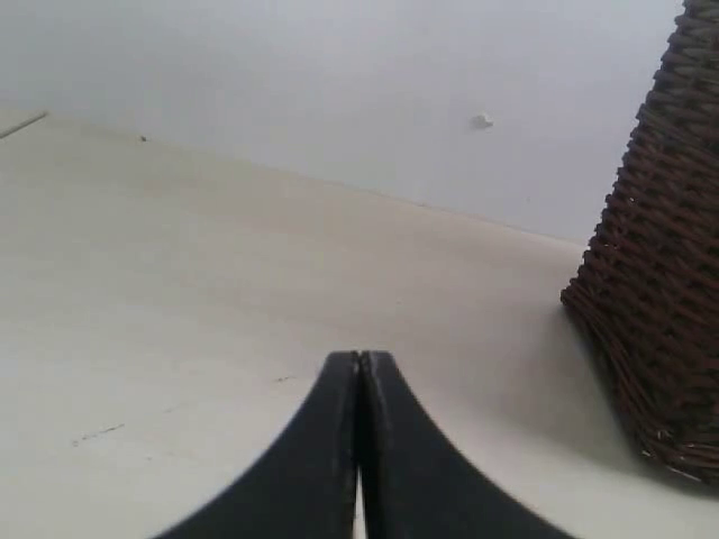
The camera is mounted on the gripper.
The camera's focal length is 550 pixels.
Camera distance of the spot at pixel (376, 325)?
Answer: Around 0.463 meters
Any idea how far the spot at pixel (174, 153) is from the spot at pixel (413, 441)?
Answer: Around 0.643 meters
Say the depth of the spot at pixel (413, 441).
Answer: Around 0.080 meters
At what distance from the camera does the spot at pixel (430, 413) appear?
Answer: Around 0.388 meters
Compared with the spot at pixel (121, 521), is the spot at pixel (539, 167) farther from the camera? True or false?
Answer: True
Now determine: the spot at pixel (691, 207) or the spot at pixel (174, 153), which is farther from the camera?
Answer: The spot at pixel (174, 153)
